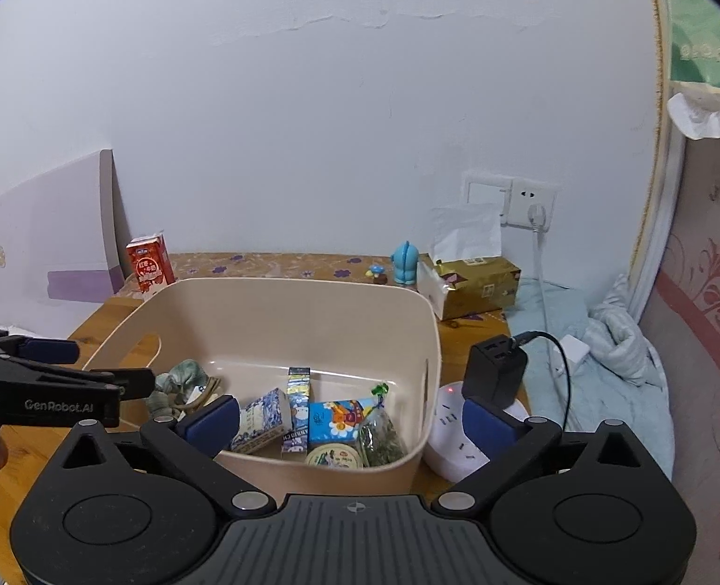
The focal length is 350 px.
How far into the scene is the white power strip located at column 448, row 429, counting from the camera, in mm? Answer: 299 millimeters
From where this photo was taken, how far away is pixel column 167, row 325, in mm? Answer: 367 millimeters
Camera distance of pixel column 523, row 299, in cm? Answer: 59.2 centimeters
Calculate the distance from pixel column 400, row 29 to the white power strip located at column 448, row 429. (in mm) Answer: 602 millimeters
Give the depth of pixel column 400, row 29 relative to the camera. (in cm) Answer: 47.0 centimeters
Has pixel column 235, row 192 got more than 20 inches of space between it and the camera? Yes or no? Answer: yes
